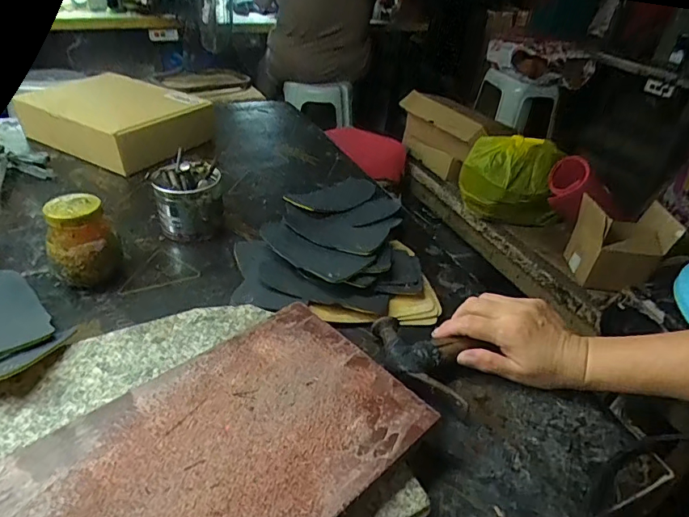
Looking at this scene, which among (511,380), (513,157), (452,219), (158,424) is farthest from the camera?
(452,219)

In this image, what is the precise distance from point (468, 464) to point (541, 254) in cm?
82.1

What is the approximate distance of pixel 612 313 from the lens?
71.7cm

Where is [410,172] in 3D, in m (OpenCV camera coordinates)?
(0.210, -0.275, 1.472)

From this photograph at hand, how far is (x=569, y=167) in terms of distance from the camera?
3.584 ft

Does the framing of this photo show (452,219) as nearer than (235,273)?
No

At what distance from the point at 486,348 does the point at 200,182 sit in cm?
39.7

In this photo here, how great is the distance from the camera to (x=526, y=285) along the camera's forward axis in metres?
1.111

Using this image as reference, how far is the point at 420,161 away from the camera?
4.904 feet

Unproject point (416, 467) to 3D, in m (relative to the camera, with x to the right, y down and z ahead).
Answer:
(0.057, 0.166, 0.366)

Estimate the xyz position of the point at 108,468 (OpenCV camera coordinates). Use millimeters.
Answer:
(-160, 143, 314)

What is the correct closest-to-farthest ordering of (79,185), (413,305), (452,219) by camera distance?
(413,305) → (79,185) → (452,219)

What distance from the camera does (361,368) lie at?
1.313ft

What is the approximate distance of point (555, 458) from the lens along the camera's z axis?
382 millimetres

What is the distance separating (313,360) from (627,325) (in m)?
0.556

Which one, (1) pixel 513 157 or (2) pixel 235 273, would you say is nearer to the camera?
(2) pixel 235 273

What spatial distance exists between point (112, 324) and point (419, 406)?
322mm

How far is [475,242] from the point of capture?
123.9 centimetres

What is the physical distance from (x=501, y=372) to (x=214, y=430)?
0.260 meters

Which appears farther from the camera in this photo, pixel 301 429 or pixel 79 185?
pixel 79 185

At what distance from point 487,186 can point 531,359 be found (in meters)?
0.782

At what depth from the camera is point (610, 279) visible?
0.971m

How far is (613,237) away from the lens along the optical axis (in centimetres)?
92.5
